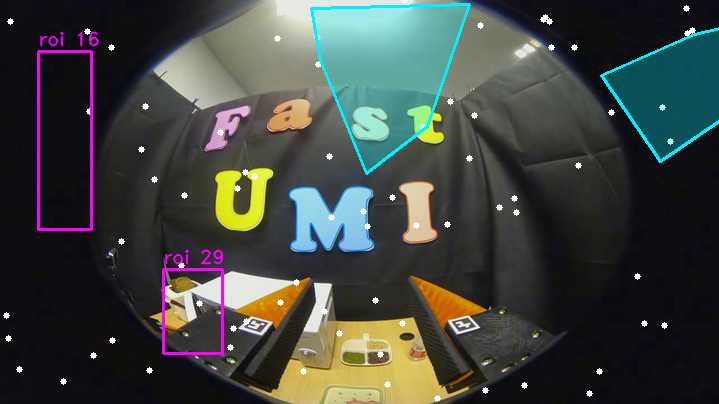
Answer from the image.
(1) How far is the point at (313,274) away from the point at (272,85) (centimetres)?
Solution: Approximately 252.4 cm.
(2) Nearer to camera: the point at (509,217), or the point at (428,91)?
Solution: The point at (509,217) is closer to the camera.
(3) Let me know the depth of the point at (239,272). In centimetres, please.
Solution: Maybe 65.5 cm.
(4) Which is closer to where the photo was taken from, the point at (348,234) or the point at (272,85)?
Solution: The point at (348,234), it seems.
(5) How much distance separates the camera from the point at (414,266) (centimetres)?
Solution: About 73.0 cm from the camera.
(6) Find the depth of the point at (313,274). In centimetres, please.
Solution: Depth: 69.4 cm.
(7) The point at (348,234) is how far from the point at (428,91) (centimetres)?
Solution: roughly 119.1 cm
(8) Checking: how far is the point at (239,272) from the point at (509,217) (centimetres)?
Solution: Approximately 122.3 cm.
